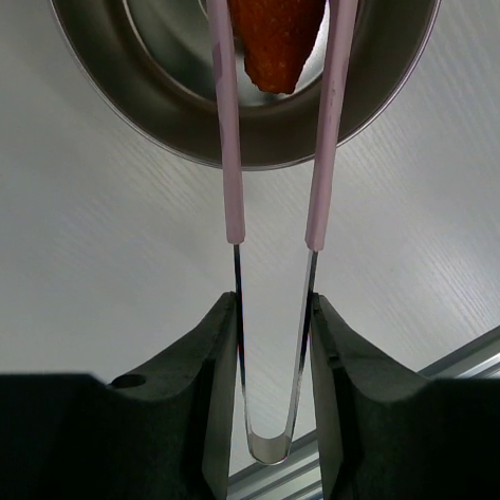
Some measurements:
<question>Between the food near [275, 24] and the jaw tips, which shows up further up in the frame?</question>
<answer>In the frame, the food near [275, 24] appears further up.</answer>
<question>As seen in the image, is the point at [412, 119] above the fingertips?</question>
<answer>Yes.</answer>
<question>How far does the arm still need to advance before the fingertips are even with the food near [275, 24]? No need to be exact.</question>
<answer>Still 2 inches.</answer>
